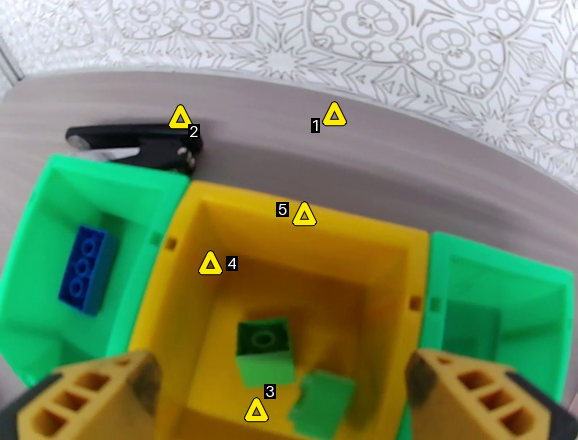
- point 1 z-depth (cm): 26.0
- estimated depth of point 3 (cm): 16.5
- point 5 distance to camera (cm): 13.7
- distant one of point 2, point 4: point 2
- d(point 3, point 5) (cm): 12.9
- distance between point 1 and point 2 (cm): 14.4
